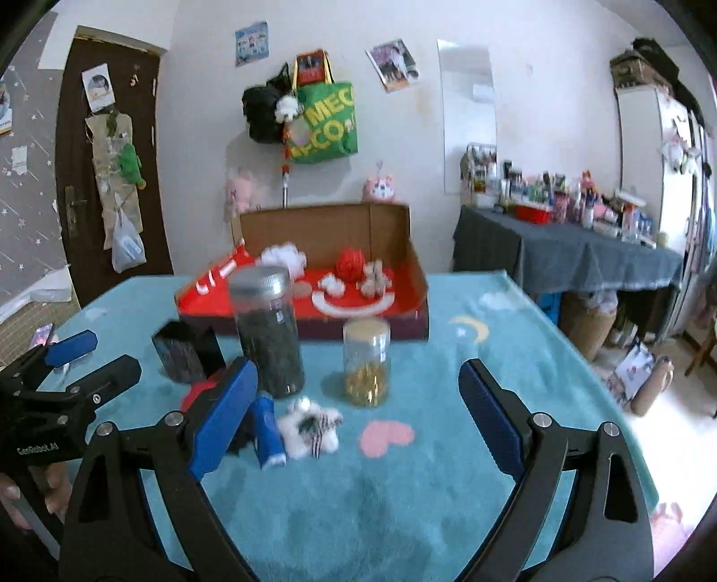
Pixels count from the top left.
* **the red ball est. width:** 5 cm.
